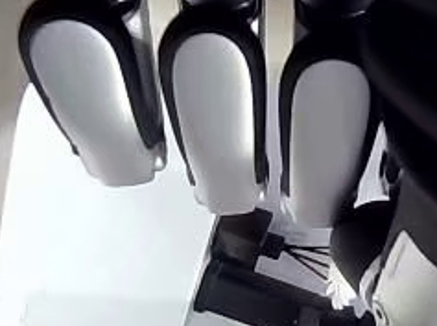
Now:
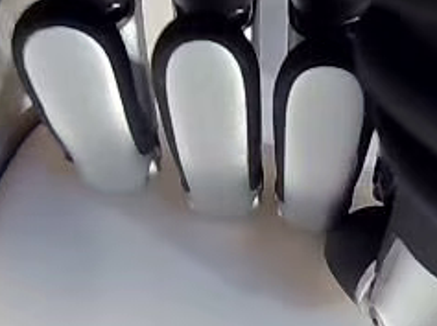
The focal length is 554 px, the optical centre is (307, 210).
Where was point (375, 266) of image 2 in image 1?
on the gripper
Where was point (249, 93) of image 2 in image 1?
on the gripper
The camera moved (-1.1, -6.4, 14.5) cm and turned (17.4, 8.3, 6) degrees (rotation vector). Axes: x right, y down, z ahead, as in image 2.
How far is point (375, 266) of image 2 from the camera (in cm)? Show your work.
Match in image 1: it moves with the camera, so can't triangulate
Depth by eye ≈ 9.8 cm
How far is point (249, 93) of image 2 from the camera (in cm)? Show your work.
Match in image 1: it moves with the camera, so can't triangulate
Depth by eye ≈ 9.5 cm
